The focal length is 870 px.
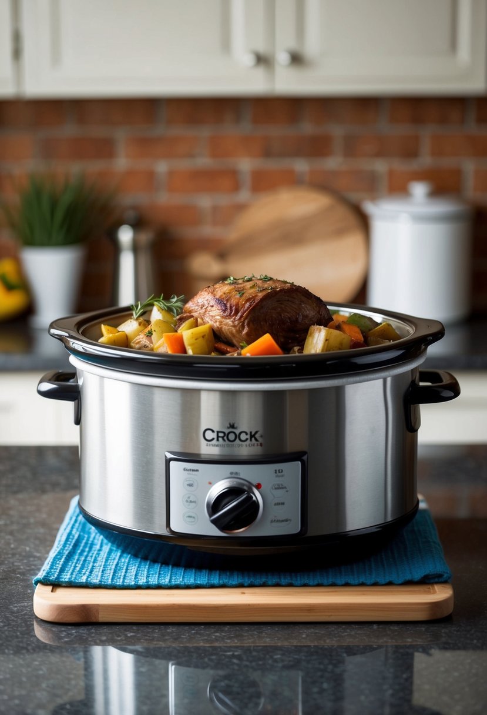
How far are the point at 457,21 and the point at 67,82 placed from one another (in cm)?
103

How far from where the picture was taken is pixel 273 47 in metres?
2.28

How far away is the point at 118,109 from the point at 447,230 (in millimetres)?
1062

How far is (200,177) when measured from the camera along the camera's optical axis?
107 inches

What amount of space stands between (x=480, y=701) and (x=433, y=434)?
1.46 m

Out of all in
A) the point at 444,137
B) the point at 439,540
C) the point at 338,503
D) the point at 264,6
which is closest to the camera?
the point at 338,503

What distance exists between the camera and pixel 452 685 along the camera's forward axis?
711mm

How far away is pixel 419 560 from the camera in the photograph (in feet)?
2.93

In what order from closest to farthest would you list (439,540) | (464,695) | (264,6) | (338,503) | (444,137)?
(464,695)
(338,503)
(439,540)
(264,6)
(444,137)

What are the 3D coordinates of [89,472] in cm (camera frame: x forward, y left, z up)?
(89, 16, -12)

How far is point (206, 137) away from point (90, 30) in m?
0.53

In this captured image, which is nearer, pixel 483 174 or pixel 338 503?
pixel 338 503

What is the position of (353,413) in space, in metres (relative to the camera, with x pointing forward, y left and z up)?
(0.82, -0.10, -0.05)

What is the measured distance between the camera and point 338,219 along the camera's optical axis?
2.61 metres

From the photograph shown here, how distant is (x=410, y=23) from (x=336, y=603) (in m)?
1.84

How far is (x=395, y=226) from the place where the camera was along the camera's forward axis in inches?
93.8

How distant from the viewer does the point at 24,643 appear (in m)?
0.78

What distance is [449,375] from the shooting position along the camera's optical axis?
0.95 metres

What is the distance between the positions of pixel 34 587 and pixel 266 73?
5.69ft

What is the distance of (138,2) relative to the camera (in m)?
2.24

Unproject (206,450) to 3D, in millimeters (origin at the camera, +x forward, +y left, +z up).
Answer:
(795, 34, -84)

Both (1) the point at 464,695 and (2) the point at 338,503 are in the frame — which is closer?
(1) the point at 464,695
